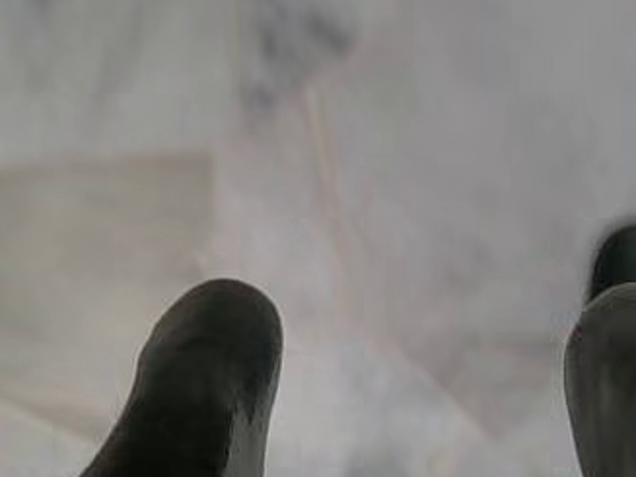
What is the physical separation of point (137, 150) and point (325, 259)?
17.9cm

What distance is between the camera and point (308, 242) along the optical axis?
0.630 meters

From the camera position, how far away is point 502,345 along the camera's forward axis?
60.1 centimetres

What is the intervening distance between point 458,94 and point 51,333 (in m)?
0.391

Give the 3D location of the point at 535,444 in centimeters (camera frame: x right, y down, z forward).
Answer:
(17.1, 16.1, 59.5)

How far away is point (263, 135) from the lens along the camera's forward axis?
638 mm

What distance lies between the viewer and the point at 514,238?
23.64 inches

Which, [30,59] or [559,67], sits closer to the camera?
[559,67]

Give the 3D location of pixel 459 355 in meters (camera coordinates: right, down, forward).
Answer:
(0.112, 0.092, 0.607)

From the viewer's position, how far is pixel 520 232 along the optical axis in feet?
1.968

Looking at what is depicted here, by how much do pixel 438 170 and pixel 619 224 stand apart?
0.143 m

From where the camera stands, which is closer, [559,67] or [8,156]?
[559,67]

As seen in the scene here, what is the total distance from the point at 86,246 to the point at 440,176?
0.298 meters

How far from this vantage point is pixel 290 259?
632mm

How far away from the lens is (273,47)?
0.637m

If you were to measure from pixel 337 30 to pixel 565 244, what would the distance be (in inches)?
9.50

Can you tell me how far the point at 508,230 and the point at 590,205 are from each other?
0.064 meters

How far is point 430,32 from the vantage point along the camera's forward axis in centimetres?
61.4

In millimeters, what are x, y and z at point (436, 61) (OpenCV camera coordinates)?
(92, -135, 613)

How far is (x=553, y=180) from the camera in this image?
0.595 m

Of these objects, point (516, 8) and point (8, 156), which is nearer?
point (516, 8)
